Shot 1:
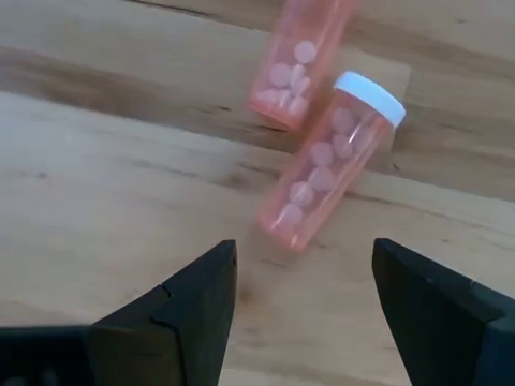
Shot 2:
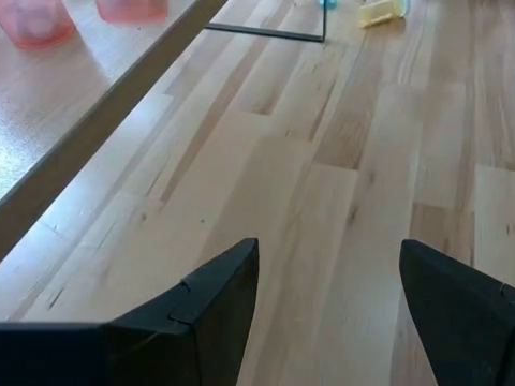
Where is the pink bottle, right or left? Left.
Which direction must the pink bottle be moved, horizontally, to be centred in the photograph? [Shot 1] Left.
